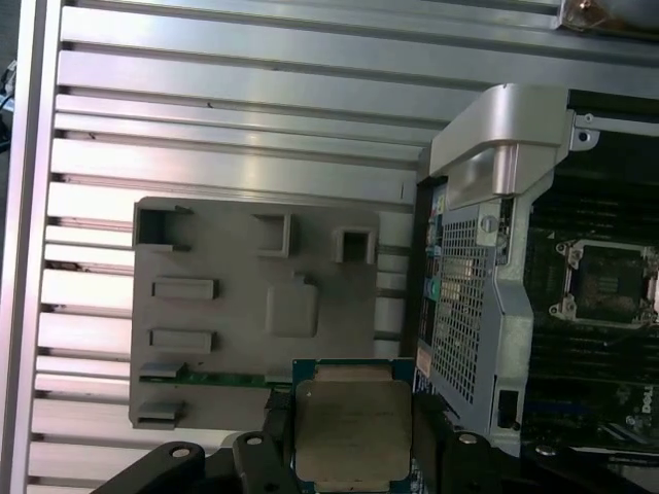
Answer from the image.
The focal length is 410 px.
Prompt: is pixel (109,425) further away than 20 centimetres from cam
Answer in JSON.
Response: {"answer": true}

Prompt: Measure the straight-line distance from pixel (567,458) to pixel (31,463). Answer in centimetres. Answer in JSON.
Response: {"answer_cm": 44.9}

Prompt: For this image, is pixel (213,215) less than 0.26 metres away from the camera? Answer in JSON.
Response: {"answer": false}

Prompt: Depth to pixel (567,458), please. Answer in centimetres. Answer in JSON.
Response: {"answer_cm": 10.4}

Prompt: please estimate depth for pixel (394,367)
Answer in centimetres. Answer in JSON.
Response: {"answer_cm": 16.0}

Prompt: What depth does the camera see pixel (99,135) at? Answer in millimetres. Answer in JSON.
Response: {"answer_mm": 368}

